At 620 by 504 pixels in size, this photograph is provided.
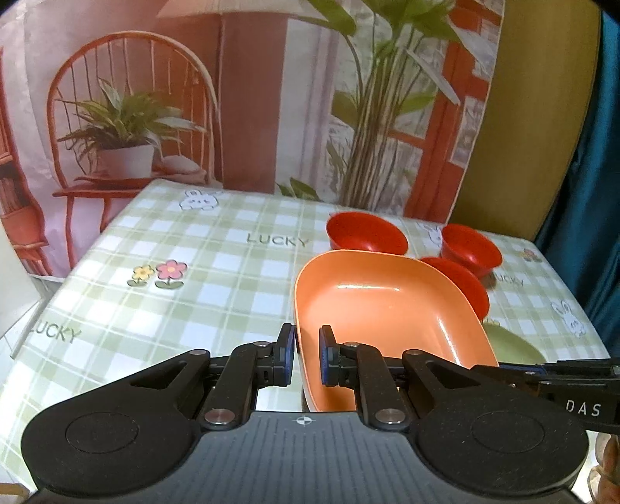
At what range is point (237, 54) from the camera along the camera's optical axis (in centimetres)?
38.6

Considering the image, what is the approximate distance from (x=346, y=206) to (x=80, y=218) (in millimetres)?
662

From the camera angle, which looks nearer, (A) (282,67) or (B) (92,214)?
(A) (282,67)

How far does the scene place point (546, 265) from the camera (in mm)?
503

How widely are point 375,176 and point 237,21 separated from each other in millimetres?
400

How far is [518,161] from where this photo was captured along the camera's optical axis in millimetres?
499

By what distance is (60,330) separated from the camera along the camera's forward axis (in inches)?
9.70

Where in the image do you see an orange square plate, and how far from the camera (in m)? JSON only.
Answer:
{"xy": [384, 310], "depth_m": 0.205}

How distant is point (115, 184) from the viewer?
554 mm

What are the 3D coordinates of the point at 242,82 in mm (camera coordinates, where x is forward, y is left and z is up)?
(427, 108, 313)

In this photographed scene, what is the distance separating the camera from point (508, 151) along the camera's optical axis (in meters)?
0.491

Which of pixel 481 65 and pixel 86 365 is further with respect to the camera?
pixel 481 65

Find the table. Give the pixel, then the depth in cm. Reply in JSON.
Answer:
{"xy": [194, 271], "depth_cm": 35.9}

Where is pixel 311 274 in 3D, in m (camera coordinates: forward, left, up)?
(0.197, -0.005, -0.008)

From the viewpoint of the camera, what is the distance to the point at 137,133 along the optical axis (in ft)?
1.556

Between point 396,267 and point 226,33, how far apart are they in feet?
1.480

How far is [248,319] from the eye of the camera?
12.42 inches

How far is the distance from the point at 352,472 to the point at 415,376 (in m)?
0.044

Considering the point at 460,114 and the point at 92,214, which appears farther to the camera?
the point at 92,214

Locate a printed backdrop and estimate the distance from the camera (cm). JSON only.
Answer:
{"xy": [233, 97], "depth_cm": 44.8}
